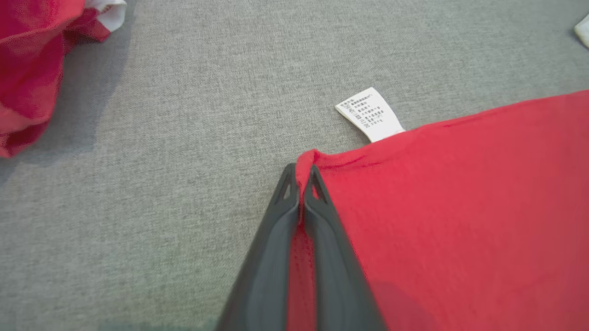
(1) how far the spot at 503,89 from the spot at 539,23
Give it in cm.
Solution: roughly 9 cm
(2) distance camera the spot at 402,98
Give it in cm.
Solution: It's about 13 cm away.
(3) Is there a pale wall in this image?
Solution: No.
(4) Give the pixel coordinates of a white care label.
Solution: 370,115
